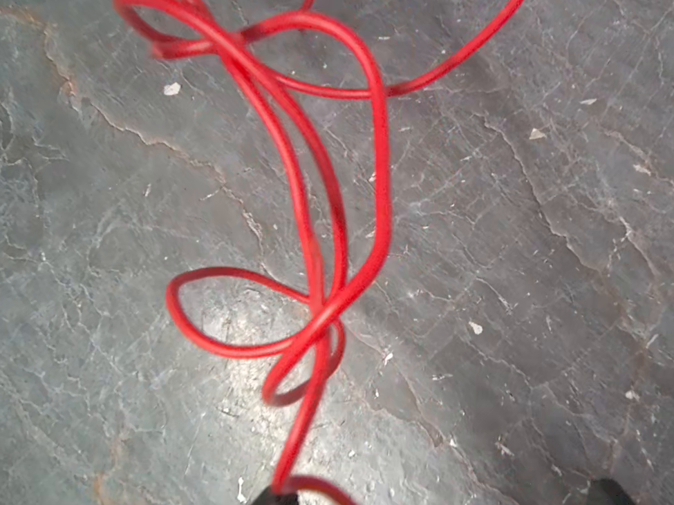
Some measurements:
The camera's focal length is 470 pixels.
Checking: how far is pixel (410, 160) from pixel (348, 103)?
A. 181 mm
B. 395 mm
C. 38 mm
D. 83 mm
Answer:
C.
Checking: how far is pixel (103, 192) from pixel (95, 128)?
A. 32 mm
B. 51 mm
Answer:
A.
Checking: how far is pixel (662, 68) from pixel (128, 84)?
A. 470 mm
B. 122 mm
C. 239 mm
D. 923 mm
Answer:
C.
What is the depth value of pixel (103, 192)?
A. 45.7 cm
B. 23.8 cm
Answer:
B.
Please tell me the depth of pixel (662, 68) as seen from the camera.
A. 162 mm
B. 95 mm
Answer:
A.
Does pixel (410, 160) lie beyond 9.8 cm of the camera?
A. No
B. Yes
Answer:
B.
